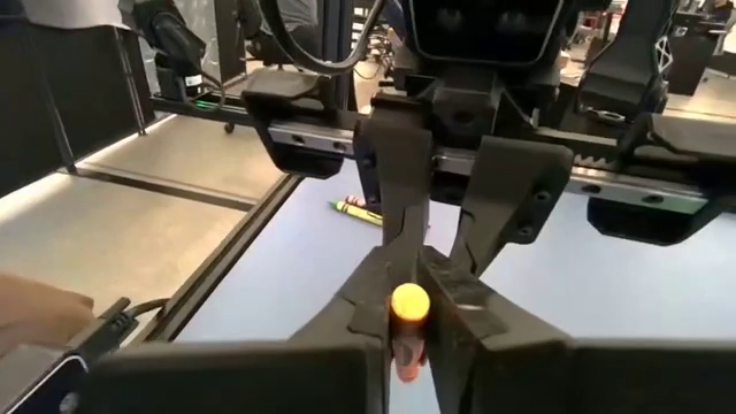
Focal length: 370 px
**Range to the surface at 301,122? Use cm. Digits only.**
16.4

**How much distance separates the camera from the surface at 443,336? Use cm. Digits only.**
7.7

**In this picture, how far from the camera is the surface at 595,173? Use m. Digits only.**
0.138

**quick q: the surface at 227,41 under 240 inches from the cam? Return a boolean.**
True

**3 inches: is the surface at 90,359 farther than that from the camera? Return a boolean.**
True

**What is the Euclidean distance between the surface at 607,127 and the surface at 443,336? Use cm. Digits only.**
48.1

